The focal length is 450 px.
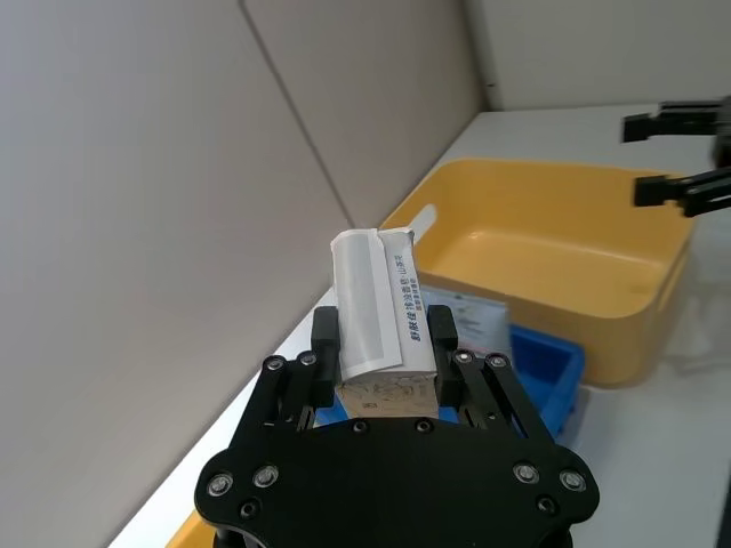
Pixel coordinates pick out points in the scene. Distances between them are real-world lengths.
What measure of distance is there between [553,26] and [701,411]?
0.65 meters

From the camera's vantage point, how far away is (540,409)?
1.402 feet

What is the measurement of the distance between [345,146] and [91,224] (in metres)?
0.35

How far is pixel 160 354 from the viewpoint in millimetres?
469

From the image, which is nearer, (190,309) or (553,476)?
(553,476)

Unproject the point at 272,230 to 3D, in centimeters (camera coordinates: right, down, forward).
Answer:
(-11.4, -5.5, 55.8)

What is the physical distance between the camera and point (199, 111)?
44.5 centimetres

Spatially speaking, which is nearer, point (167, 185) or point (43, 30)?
point (43, 30)

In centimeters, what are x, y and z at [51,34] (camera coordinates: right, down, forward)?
(-24.2, -18.6, 34.5)

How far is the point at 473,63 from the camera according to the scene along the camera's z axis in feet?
2.86

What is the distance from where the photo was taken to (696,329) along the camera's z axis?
432 mm

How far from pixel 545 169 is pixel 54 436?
21.50 inches

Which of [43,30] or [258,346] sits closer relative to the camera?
[43,30]

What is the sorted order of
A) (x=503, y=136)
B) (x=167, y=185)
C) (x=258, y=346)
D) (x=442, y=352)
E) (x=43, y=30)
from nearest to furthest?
1. (x=442, y=352)
2. (x=43, y=30)
3. (x=167, y=185)
4. (x=258, y=346)
5. (x=503, y=136)

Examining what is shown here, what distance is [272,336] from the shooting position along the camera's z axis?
60.1 centimetres

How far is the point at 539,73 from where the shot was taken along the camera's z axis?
81.9 cm

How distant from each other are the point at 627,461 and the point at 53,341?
1.632ft

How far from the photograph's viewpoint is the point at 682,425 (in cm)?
37.8

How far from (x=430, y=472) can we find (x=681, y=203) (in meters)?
0.26

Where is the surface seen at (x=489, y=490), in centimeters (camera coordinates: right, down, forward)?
(2.7, 4.7, 9.7)

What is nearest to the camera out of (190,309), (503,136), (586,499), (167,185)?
(586,499)

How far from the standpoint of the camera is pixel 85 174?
376 millimetres

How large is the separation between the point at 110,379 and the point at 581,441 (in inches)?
17.45
